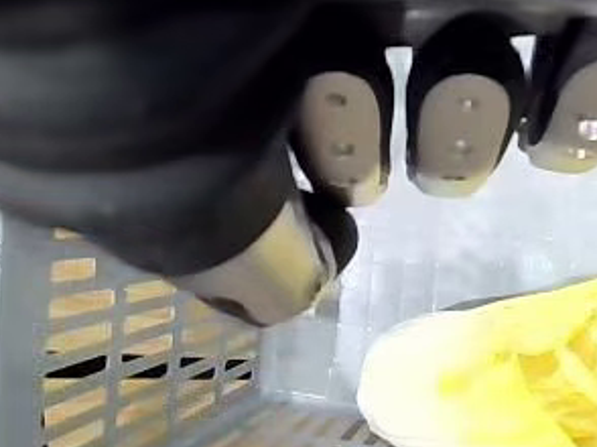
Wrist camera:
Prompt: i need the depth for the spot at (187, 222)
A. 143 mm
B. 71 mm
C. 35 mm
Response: B

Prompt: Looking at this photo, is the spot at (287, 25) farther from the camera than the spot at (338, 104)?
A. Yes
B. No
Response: B

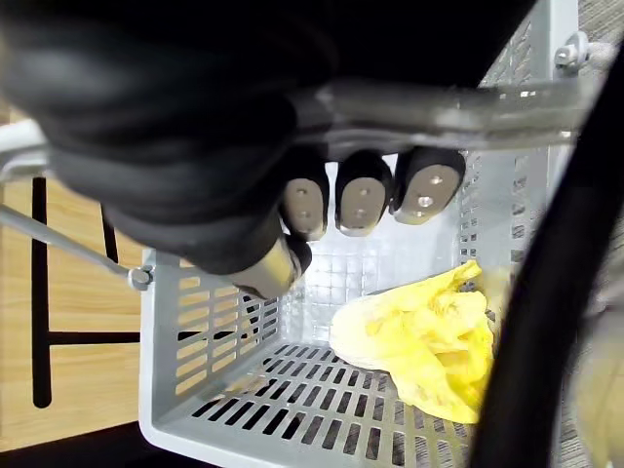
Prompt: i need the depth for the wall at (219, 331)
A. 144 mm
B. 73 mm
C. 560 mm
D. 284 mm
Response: D

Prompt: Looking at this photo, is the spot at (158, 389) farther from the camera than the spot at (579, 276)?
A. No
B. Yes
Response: B

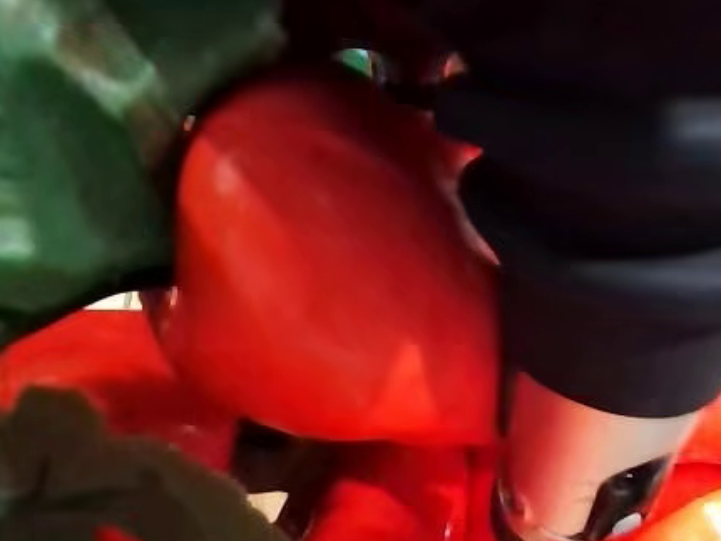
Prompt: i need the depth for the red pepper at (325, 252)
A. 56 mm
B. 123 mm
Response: A

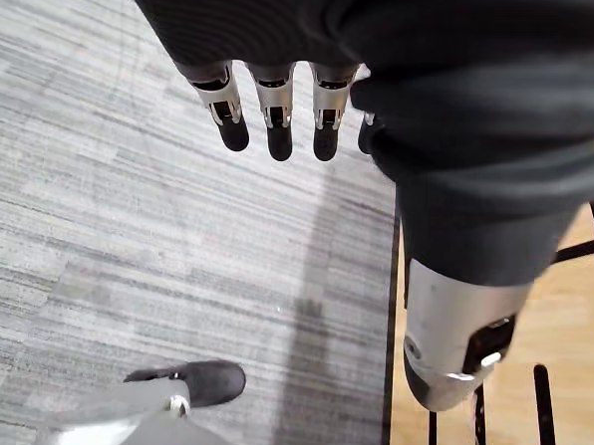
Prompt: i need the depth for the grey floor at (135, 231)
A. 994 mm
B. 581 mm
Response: B

